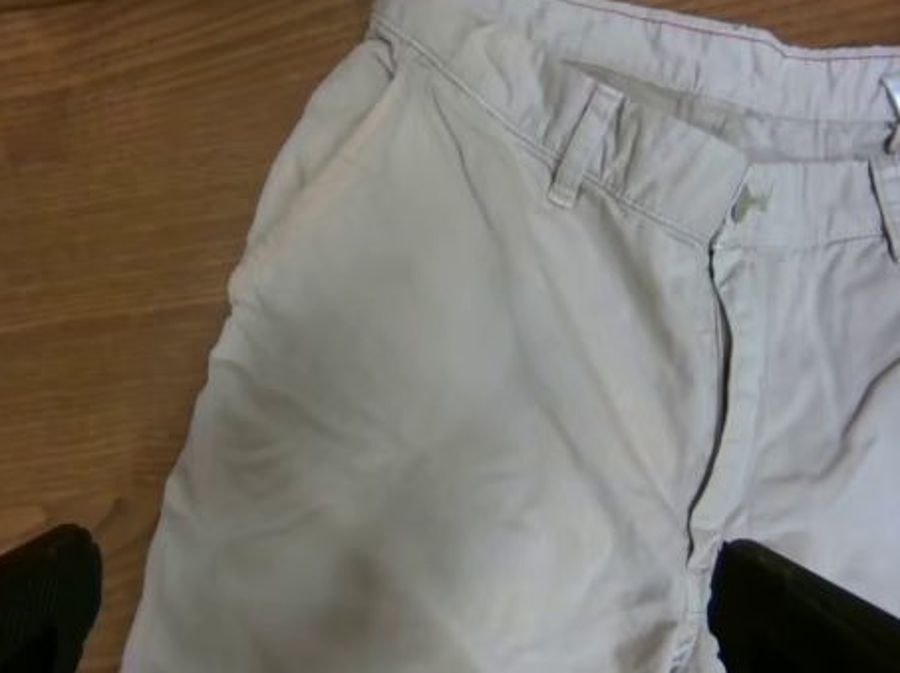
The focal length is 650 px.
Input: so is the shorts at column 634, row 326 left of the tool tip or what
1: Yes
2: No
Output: 2
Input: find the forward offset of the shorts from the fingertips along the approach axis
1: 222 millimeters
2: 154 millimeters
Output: 1
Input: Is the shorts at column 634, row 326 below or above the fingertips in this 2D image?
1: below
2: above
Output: 2
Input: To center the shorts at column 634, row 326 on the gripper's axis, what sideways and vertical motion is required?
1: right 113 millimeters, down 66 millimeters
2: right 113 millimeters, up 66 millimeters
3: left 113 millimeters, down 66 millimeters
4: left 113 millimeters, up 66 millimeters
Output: 1
